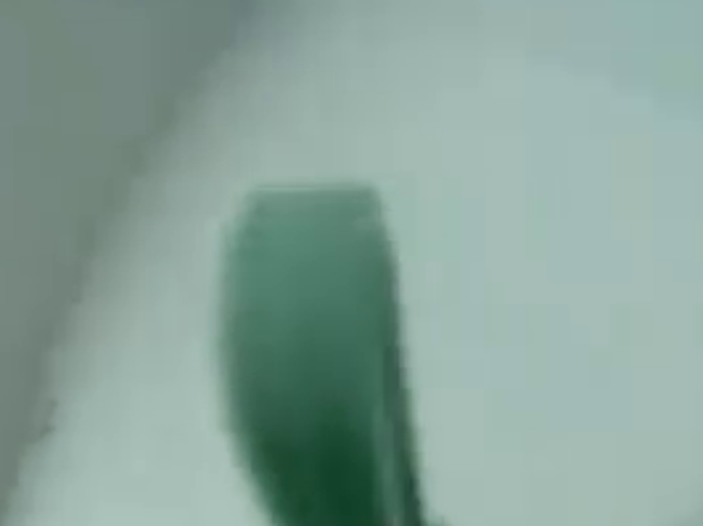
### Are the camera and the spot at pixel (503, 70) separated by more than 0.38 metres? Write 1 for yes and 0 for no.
1

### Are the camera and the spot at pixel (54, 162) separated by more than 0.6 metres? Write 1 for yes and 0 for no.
1

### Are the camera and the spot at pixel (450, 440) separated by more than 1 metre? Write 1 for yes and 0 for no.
0

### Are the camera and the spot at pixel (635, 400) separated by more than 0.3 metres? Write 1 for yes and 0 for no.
1

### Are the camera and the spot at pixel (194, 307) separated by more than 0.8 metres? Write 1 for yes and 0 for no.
1

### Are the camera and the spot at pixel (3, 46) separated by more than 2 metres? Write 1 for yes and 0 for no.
0

